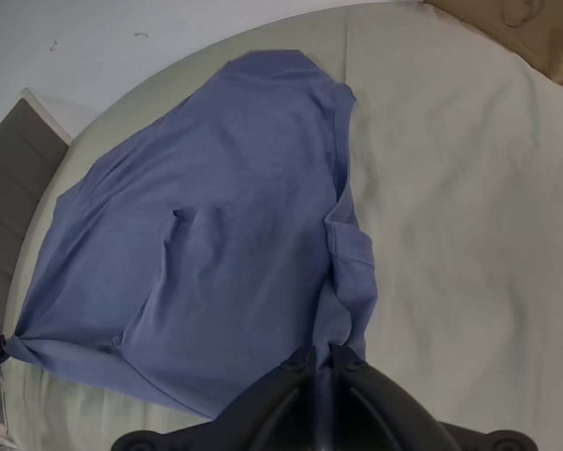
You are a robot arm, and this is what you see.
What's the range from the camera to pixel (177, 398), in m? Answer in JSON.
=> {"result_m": 0.147}
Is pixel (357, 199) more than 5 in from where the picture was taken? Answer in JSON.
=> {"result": true}
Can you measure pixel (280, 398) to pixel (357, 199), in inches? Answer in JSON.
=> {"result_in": 6.2}
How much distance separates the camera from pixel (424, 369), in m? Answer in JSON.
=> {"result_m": 0.116}
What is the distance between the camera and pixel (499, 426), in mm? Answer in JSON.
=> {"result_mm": 76}
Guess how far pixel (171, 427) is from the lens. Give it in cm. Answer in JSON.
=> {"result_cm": 14.6}
